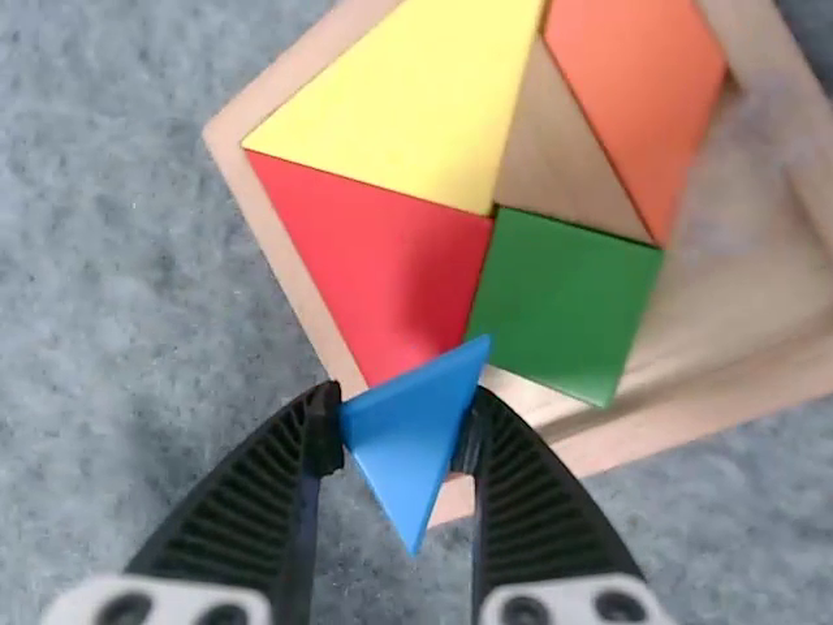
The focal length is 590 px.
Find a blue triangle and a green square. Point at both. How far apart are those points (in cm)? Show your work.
Blue triangle: pixel (409, 449), depth ≈ 11.7 cm
Green square: pixel (568, 298), depth ≈ 12.6 cm
Gap across the image ≈ 4.5 cm
Depth gap = 12.6 − 11.7 = 0.9 cm
Distance = √(gap across the image² + depth gap²) = √(4.5² + 0.9²) = 4.6 cm
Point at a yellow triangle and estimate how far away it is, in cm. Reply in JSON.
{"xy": [418, 112], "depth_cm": 13.1}
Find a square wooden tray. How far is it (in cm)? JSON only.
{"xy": [652, 423], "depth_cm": 12.5}
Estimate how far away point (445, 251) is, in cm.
13.5
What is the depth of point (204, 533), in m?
0.085
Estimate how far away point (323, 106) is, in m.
0.141
